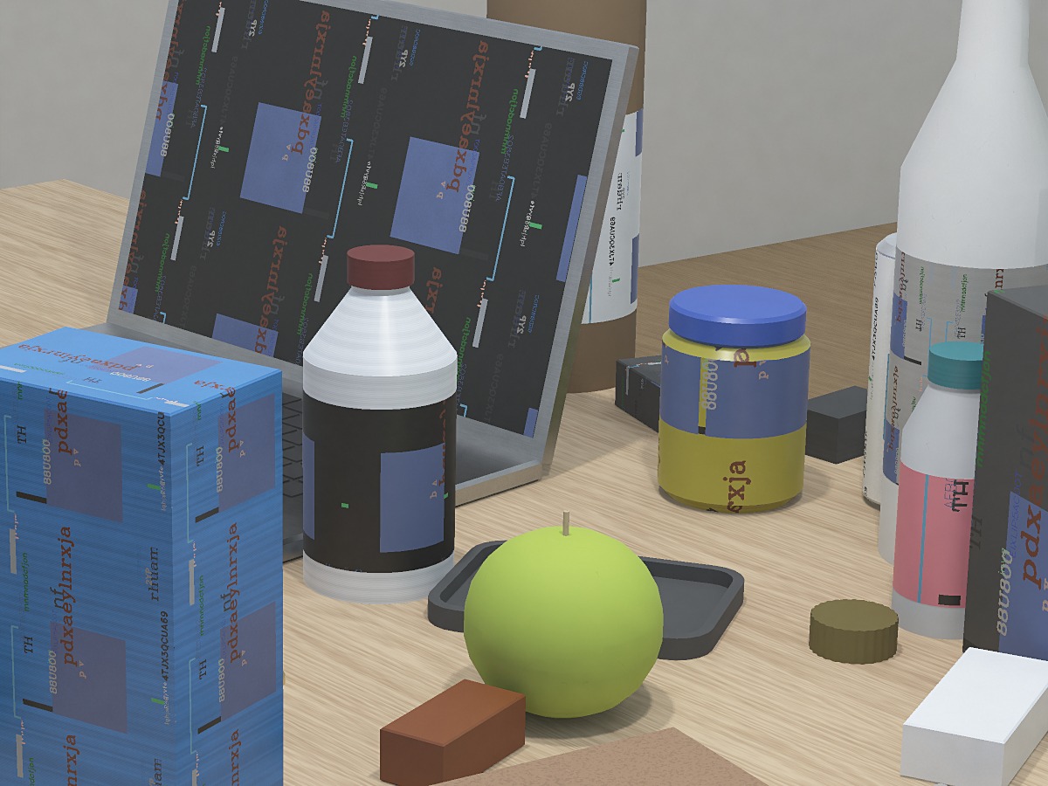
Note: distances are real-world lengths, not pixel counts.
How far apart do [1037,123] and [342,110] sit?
1.408ft

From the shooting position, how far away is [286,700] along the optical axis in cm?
120.6

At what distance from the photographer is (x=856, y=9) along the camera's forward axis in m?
4.59

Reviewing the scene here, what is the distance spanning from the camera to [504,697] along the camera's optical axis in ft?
3.79

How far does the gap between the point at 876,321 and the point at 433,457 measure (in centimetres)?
25.4

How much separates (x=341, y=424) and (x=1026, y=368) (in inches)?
11.89

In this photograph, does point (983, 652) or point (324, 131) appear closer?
point (983, 652)

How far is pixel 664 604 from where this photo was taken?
1.31 metres

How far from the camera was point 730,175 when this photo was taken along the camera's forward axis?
452.0 centimetres

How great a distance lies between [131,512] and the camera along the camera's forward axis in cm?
101.4

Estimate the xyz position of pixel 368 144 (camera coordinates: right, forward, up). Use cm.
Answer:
(-8.4, 157.1, 13.4)

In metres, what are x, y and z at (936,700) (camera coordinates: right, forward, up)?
(0.164, 1.161, -0.122)

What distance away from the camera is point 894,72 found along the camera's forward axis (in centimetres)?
468.1

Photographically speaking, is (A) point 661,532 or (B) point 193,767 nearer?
(B) point 193,767

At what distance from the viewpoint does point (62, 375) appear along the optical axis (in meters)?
1.03

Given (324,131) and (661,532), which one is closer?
(661,532)

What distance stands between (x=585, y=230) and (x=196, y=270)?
0.940 ft
